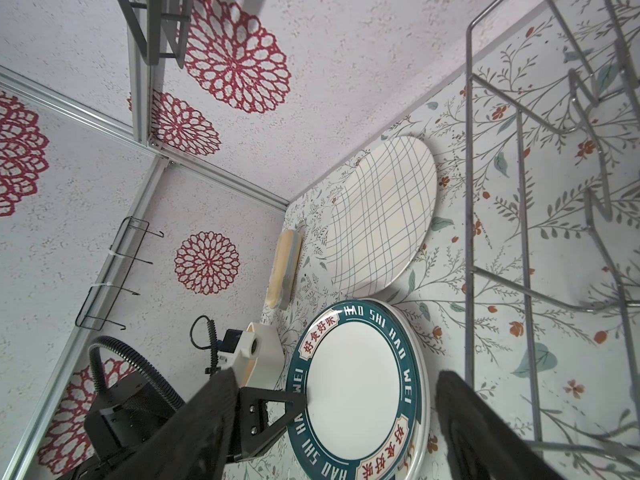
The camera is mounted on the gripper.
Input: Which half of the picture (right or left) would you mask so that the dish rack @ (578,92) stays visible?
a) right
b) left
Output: b)
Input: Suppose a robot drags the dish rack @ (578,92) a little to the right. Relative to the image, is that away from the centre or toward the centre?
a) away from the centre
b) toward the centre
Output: a)
